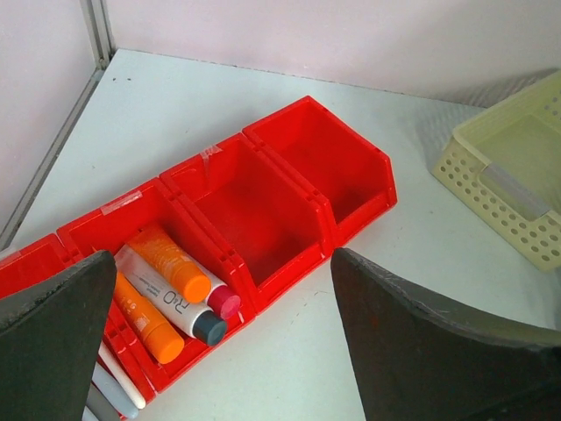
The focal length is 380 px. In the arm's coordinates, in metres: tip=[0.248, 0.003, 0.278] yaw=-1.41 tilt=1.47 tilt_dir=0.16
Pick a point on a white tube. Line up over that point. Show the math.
White tube: at (160, 292)
Going straight down, the gripper lands at: (211, 385)
Gap right in the image ≈ -0.052 m
Gap up in the image ≈ 0.074 m
Image right, in the arm's axes = (cos(yaw), sin(yaw)) = (cos(-1.41), sin(-1.41)) = (0.160, -0.987)
Image up, in the arm's axes = (-sin(yaw), cos(yaw)) = (0.987, 0.160)
Move = gap right × image right + gap up × image up = -0.052 × (0.160, -0.987) + 0.074 × (0.987, 0.160) = (0.065, 0.063) m
New position = tip + move = (0.248, 0.003) + (0.065, 0.063) = (0.313, 0.066) m
Distance to move = √(0.065² + 0.063²) = 0.091 m
Already lined up (within 0.02 m)? 0.091 ≥ 0.02, so no
